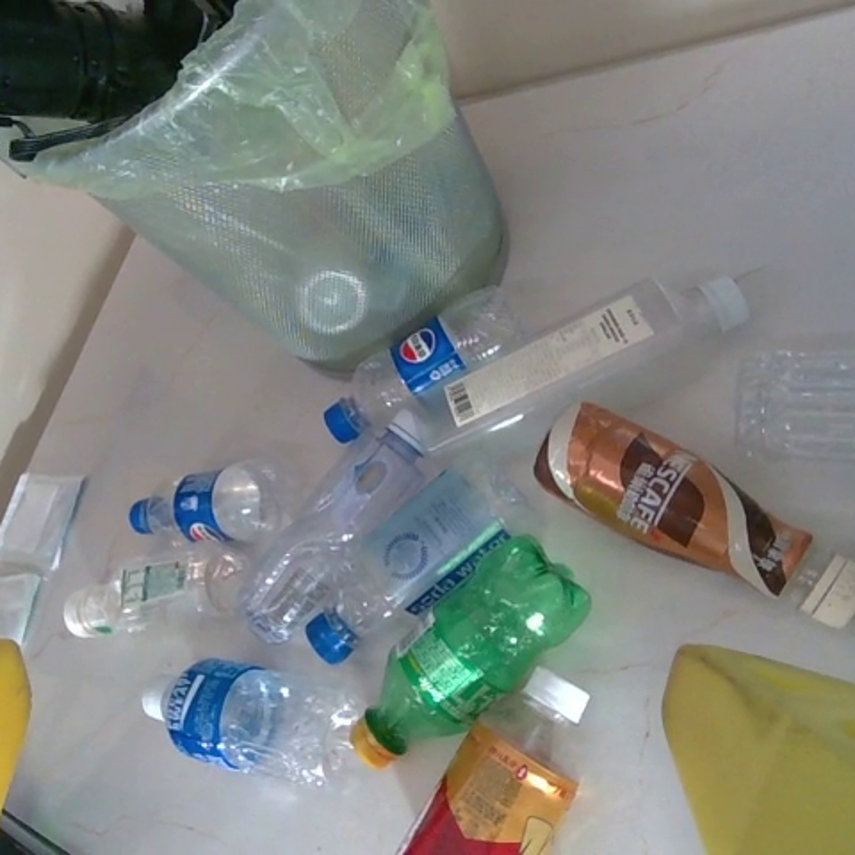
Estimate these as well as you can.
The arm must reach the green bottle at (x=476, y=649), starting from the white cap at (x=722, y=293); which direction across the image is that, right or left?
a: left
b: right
a
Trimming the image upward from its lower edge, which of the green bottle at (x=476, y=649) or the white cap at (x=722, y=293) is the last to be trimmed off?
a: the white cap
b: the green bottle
a
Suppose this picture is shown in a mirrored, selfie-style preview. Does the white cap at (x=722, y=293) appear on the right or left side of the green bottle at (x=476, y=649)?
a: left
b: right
a
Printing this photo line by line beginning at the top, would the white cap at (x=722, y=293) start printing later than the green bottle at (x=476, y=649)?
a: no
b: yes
a
